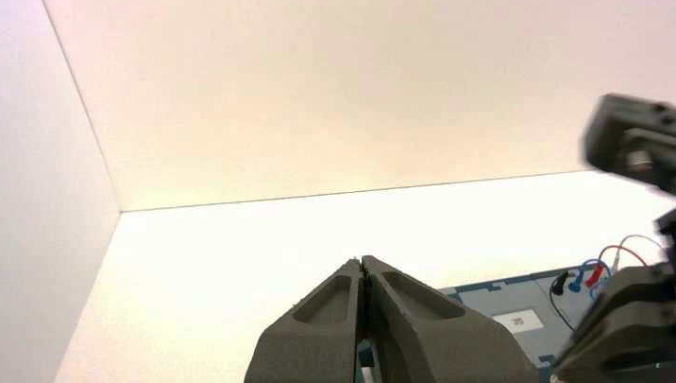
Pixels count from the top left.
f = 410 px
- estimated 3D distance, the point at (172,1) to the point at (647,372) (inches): 24.9
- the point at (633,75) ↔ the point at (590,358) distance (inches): 27.1
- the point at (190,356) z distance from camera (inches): 19.9
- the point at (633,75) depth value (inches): 28.5
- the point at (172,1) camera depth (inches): 22.0
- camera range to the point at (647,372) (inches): 8.5
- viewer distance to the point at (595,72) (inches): 28.0
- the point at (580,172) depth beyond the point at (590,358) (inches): 23.8
